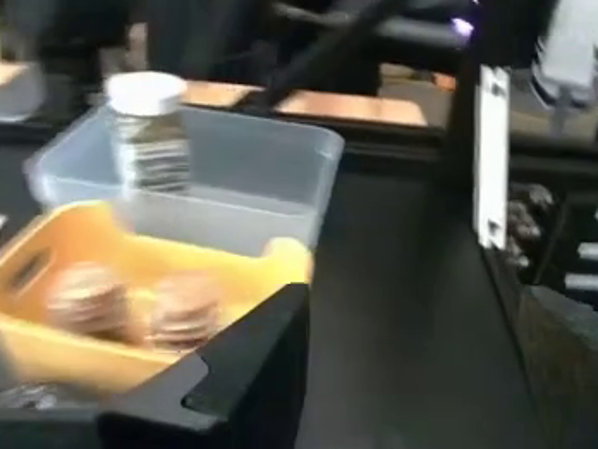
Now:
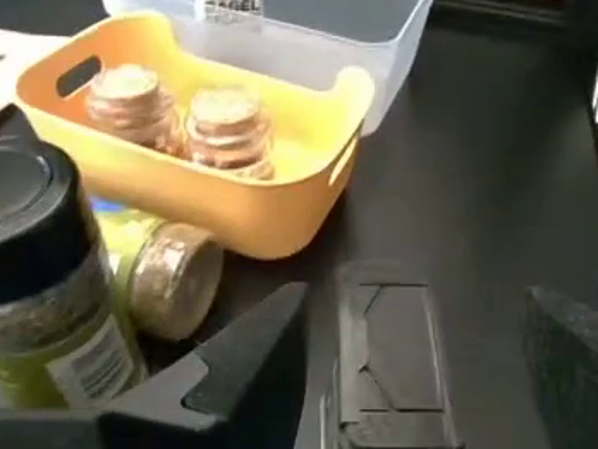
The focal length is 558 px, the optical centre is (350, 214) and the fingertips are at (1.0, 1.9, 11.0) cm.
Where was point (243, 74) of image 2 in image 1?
[179, 248]
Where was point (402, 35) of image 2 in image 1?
[317, 198]
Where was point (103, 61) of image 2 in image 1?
[52, 254]
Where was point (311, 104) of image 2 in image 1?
[247, 270]
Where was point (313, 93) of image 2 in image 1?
[247, 260]
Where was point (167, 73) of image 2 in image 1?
[112, 258]
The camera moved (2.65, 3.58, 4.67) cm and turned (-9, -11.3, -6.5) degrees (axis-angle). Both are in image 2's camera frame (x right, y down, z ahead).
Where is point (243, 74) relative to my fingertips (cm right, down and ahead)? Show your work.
Same point in image 1: (179, 248)
Lens distortion: small
Corrected for the turn = (179, 248) rotated by (9, 11.3, 6.5) degrees = (296, 148)
Disparity in y = 148 − 74 = 74 px
Pixels from centre = 148 − 214 = -66 px
Depth = (focal length × move down − pixels from centre × move ahead) / disparity = (558 × 3.58 − (-66) × 4.67) / 74 = (1997.64 − (-308.22)) / 74 = 2305.86 / 74 = 31.2 cm
Right of the camera = (x − centre x) × depth / focal length = (243 − 350) × 31.2 / 558 = -6.0 cm
Down from the camera = (y − centre y) × depth / focal length = (74 − 214) × 31.2 / 558 = -7.8 cm
From the fingertips = (right, down, depth) − fingertips = (-6.0, -7.8, 31.2) − (1.0, 1.9, 11.0) = (-7.0, -9.7, 20.2) cm
Between the fingers? no
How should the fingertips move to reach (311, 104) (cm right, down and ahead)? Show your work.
Same point in image 1: (247, 270)
Lens distortion: small
Corrected for the turn = (247, 270) rotated by (9, 11.3, 6.5) degrees = (358, 176)
Disparity in y = 176 − 104 = 72 px
Pixels from centre = 176 − 214 = -38 px
Depth = (focal length × move down − pixels from centre × move ahead) / disparity = (558 × 3.58 − (-38) × 4.67) / 72 = (1997.64 − (-177.46)) / 72 = 2175.1 / 72 = 30.2 cm
Right of the camera = (x − centre x) × depth / focal length = (311 − 350) × 30.2 / 558 = -2.1 cm
Down from the camera = (y − centre y) × depth / focal length = (104 − 214) × 30.2 / 558 = -6.0 cm
From the fingertips = (right, down, depth) − fingertips = (-2.1, -6.0, 30.2) − (1.0, 1.9, 11.0) = (-3.1, -7.9, 19.2) cm
Between the fingers? no
